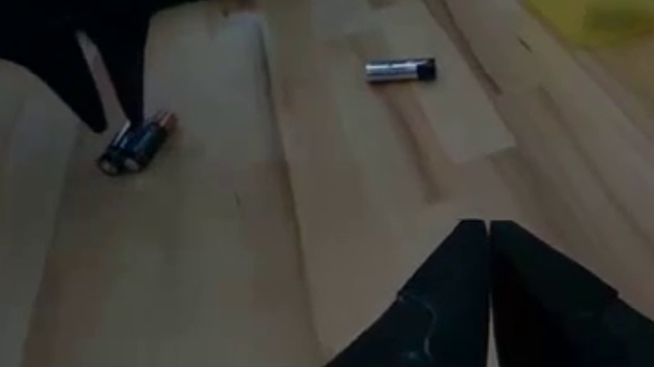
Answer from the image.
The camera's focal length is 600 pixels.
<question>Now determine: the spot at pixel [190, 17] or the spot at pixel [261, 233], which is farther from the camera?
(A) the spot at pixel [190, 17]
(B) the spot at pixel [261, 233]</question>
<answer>A</answer>
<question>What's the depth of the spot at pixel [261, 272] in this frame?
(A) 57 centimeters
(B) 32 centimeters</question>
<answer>B</answer>
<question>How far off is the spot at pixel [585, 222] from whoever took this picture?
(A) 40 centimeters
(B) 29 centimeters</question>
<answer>B</answer>
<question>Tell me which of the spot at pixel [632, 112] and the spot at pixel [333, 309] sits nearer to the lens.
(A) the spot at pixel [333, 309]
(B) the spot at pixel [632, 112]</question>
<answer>A</answer>
